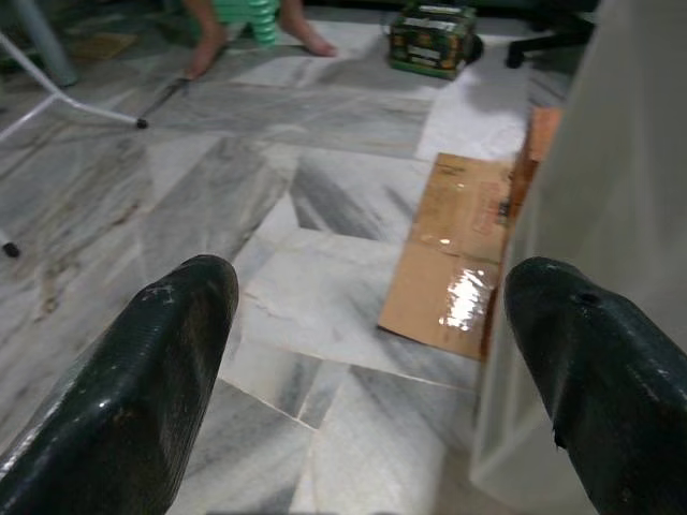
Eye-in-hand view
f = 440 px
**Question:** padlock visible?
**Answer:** No

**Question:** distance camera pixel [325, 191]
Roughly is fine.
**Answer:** 1164 millimeters

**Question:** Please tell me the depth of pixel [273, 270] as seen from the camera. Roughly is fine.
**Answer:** 1011 millimeters

